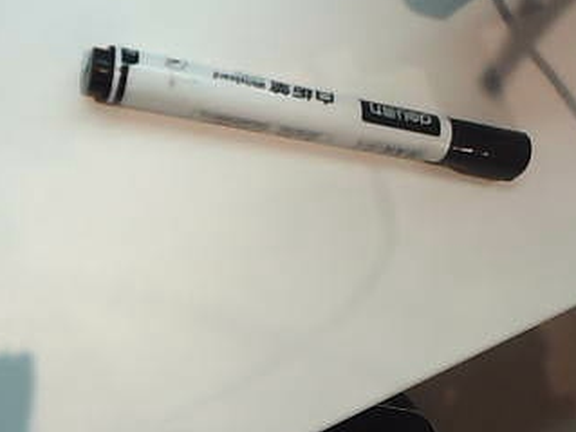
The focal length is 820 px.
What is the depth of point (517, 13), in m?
0.285
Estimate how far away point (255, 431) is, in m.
0.249
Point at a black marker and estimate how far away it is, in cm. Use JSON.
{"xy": [132, 78], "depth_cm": 22.4}
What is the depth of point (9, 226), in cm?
22.4
